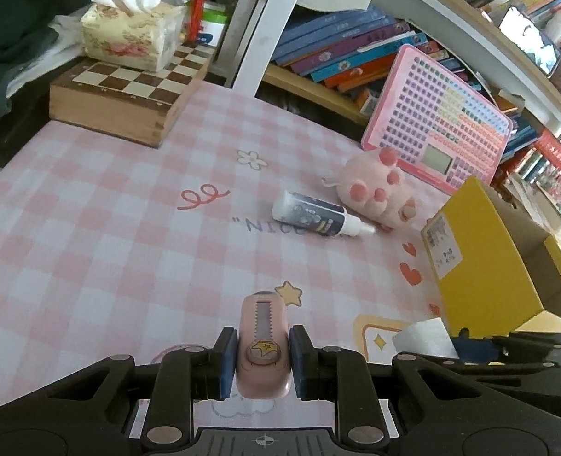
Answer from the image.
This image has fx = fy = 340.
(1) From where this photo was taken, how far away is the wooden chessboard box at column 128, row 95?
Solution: approximately 31.9 centimetres
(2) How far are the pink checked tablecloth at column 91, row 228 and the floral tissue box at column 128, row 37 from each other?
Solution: approximately 22.4 centimetres
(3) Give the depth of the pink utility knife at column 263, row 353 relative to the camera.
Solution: approximately 11.9 centimetres
